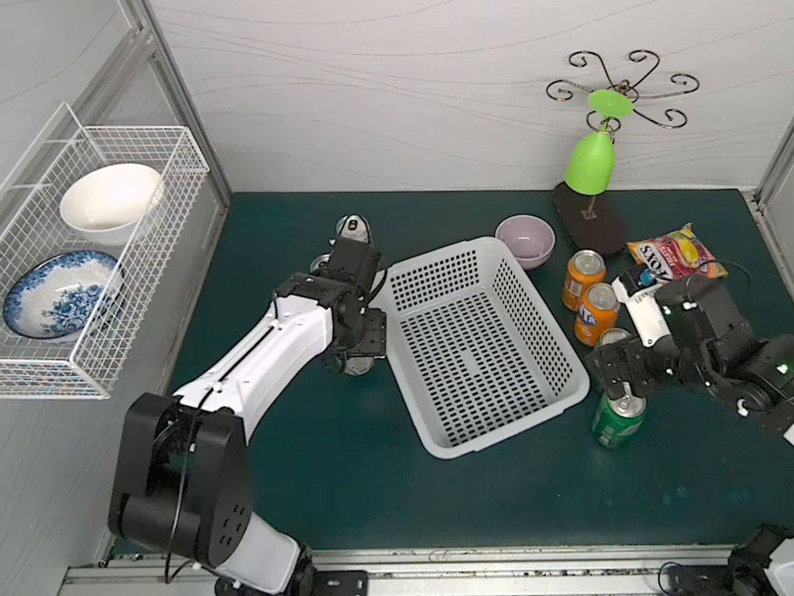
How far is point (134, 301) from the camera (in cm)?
65.0
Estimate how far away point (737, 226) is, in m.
1.208
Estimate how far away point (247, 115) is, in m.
1.099
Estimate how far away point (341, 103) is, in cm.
109.5
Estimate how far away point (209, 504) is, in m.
0.438
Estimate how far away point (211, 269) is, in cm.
112.3
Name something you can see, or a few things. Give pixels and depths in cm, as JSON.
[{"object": "orange Fanta can", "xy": [583, 267], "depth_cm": 99.3}, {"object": "green plastic goblet", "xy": [587, 171], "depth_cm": 100.6}, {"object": "blue patterned plate", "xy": [55, 297], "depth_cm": 66.3}, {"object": "pink ceramic cup", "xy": [532, 239], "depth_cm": 113.0}, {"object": "black scrolled metal rack", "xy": [617, 99], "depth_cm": 95.1}, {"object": "dark oval stand base", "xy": [589, 222], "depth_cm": 118.6}]
